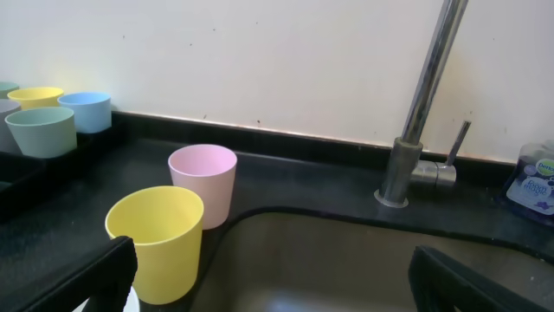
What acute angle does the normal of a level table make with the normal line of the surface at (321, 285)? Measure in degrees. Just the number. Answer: 1
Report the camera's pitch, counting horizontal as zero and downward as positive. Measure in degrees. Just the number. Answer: 28
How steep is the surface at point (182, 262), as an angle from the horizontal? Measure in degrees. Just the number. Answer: 84
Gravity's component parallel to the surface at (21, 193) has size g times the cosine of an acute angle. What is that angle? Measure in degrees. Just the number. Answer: 4
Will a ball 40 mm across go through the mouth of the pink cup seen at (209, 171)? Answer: yes
